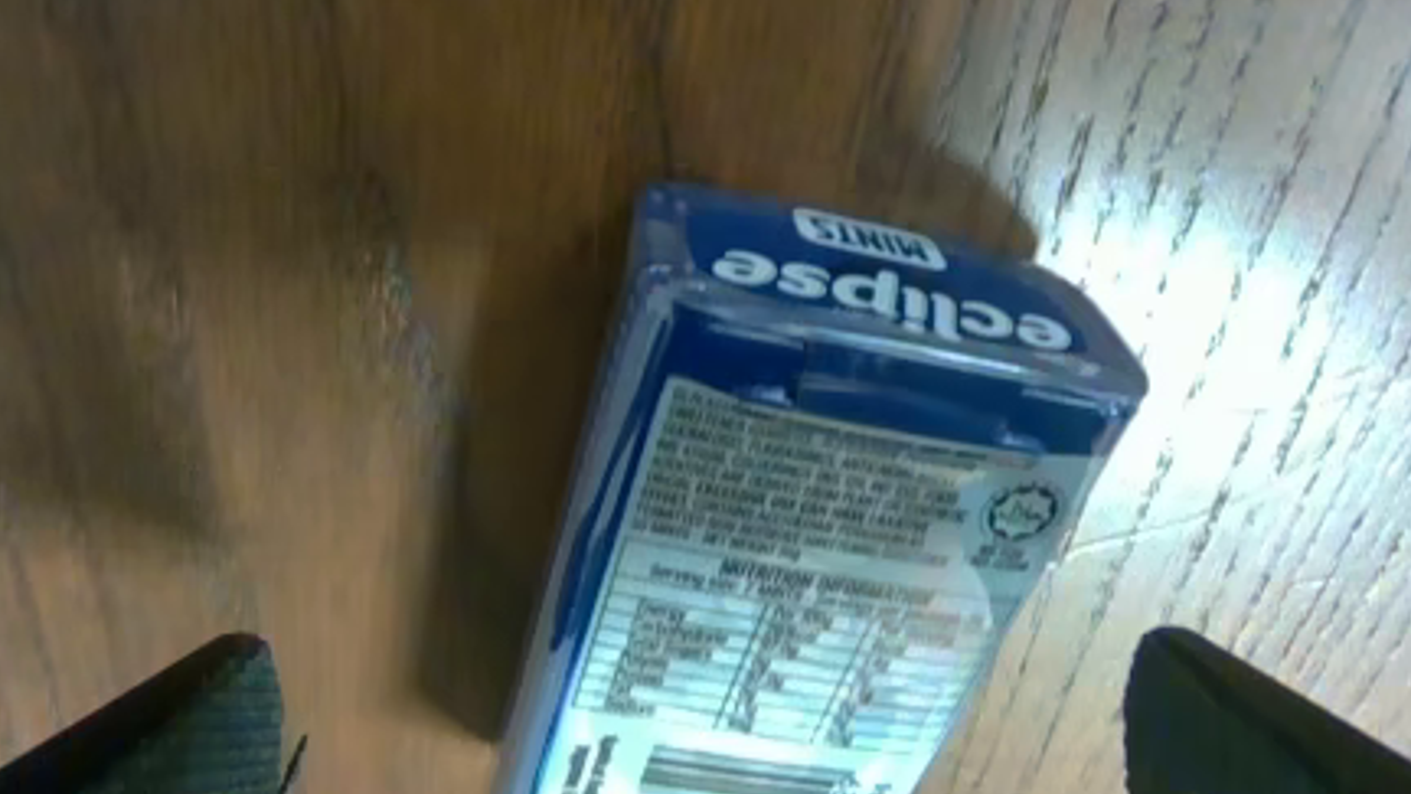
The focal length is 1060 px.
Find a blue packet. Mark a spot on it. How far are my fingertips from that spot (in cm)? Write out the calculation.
Where the fingertips would meet: pixel (687, 718), depth ~ 9.5 cm
Blue packet: pixel (870, 387), depth ~ 7.2 cm
Ahead = object depth - fingertip depth = 7.2 - 9.5 = -2.3 cm
Right of the fingertips ~ 1.2 cm
Down from the fingertips ~ -3.1 cm
Total distance = sqrt(ahead**2 + right**2 + down**2) = sqrt((-2.3)**2 + 1.2**2 + (-3.1)**2) = 4.0 cm
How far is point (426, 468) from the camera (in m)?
0.104
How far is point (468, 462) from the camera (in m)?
0.104
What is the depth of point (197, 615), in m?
0.113
